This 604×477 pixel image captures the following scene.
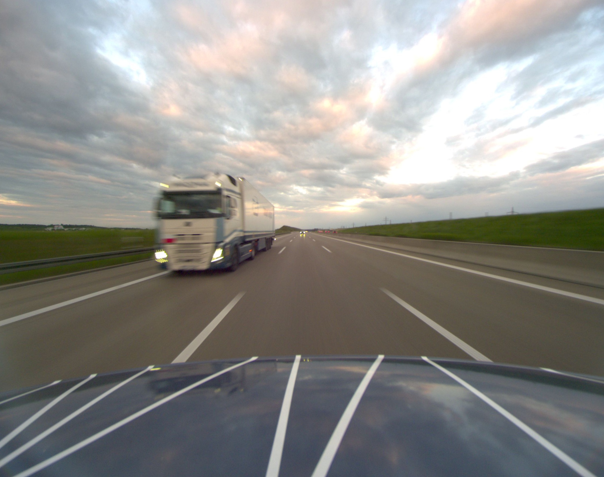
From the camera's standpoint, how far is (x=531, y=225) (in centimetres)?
3398

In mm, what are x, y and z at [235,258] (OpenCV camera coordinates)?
(-2620, 780, 9587)

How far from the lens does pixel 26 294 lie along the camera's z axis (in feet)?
23.3

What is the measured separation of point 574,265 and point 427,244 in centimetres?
735

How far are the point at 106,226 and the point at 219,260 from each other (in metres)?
13.2

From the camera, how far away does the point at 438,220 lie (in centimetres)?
6235

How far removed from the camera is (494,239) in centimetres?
3611

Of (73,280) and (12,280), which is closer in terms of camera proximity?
(12,280)

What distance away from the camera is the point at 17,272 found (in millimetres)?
7511

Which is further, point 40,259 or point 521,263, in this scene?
point 40,259

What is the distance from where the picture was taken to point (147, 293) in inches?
274

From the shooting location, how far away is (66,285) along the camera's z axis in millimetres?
8102

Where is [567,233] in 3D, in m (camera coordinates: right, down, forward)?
(29.46, -0.61, 27.73)

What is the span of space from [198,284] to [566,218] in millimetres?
42171

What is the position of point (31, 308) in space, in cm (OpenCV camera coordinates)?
(-638, 165, 572)

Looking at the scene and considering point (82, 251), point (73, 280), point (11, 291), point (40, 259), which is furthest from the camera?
point (82, 251)

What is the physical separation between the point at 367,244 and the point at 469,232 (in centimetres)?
2920

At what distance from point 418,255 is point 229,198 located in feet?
36.0

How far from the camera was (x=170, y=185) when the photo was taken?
8.66m

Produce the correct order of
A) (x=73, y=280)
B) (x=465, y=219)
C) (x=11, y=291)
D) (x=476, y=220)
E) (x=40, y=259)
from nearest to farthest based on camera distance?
(x=11, y=291), (x=73, y=280), (x=40, y=259), (x=476, y=220), (x=465, y=219)

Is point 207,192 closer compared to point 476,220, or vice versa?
point 207,192

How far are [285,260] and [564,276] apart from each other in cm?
1047

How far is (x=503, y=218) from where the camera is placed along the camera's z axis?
40795mm
